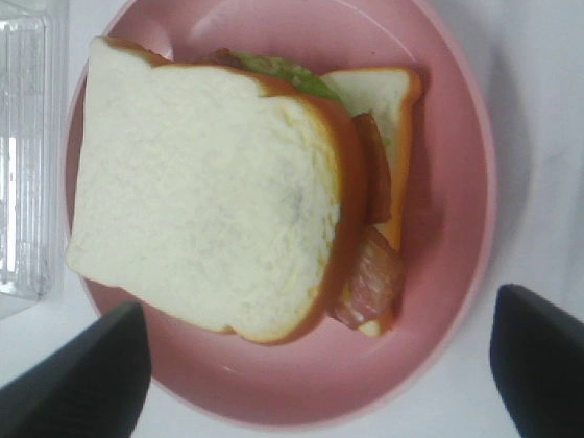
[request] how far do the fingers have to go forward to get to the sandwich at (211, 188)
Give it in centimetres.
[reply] 8 centimetres
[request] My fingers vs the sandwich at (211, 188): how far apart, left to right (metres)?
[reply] 0.04 metres to the left
